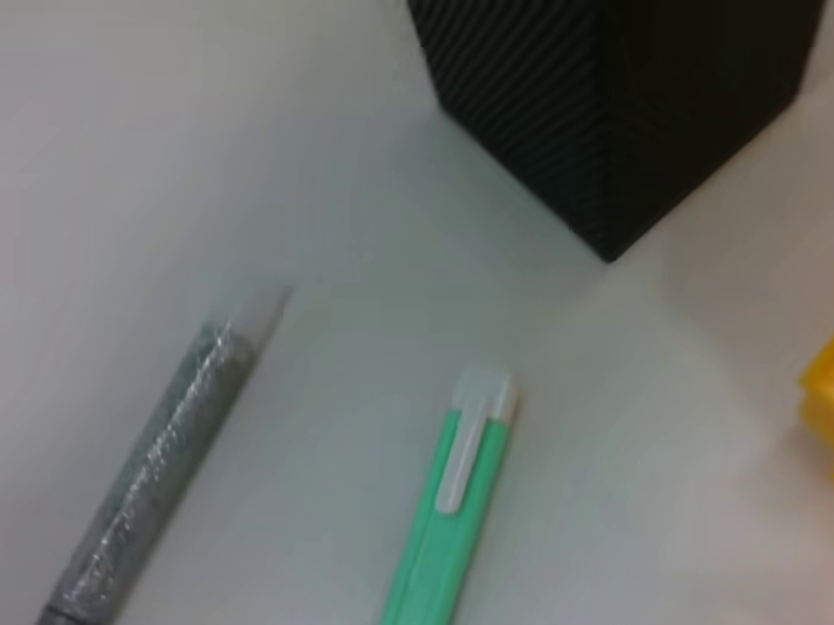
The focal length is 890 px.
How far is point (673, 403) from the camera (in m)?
0.221
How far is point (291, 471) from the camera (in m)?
0.227
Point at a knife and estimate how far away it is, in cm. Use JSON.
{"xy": [437, 550], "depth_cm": 20.6}
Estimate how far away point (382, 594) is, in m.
0.214
